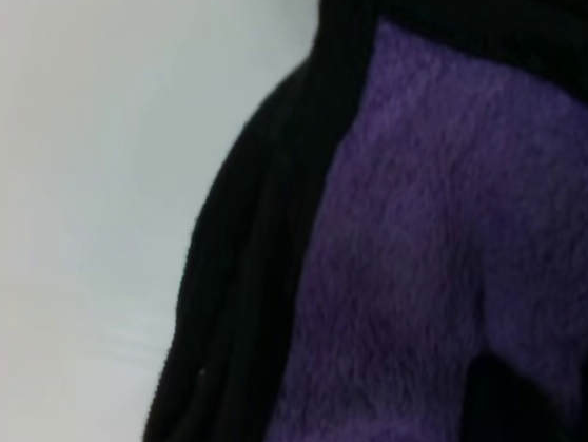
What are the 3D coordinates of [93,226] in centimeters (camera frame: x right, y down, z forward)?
(-3.7, 0.1, 11.8)

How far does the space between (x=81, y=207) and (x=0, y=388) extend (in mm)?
46

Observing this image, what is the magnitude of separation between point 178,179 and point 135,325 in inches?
1.24

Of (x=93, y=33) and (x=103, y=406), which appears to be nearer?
(x=93, y=33)

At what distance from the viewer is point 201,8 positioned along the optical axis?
0.104m

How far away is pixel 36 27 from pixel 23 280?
0.048 m

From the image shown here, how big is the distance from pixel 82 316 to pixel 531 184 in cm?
8.6

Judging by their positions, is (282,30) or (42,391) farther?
(42,391)

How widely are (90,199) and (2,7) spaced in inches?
1.37

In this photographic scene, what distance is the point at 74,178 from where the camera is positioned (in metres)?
0.116

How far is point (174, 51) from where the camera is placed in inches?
4.21

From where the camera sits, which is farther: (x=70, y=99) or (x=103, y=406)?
(x=103, y=406)

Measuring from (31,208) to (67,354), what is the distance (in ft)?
0.102

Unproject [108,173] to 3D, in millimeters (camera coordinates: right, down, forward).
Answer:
(-33, -9, 115)

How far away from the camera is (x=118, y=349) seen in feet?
0.416

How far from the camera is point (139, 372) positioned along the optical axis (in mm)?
129

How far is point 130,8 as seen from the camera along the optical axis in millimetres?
105

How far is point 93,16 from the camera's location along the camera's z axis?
0.347 ft

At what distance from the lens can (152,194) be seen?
0.116 meters

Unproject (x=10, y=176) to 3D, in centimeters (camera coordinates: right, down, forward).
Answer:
(-5.2, -0.8, 11.6)

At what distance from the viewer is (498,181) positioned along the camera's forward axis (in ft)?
0.361
